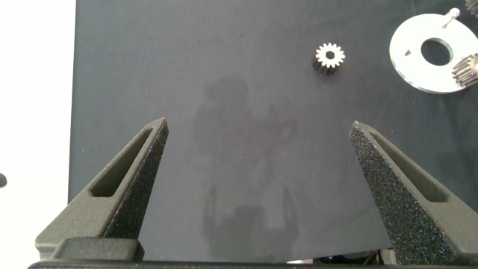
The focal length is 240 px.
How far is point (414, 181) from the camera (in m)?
0.090
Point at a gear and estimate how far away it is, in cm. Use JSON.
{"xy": [329, 57], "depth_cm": 37.5}
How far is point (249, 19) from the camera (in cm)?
41.3
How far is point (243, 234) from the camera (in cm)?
33.2
